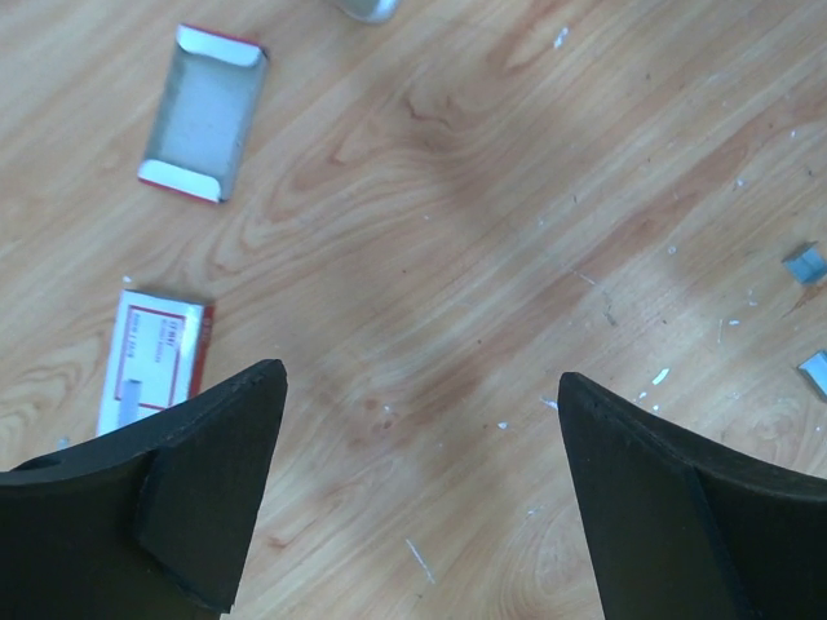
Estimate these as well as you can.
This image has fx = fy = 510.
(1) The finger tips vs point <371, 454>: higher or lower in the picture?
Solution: higher
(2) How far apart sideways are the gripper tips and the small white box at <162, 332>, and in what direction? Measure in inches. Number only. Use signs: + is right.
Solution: -4
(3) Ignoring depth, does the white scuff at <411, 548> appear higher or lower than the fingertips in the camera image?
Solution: lower
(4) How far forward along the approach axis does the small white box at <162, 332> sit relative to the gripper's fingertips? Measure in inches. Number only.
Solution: 2
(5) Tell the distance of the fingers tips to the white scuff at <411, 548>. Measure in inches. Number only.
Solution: 4
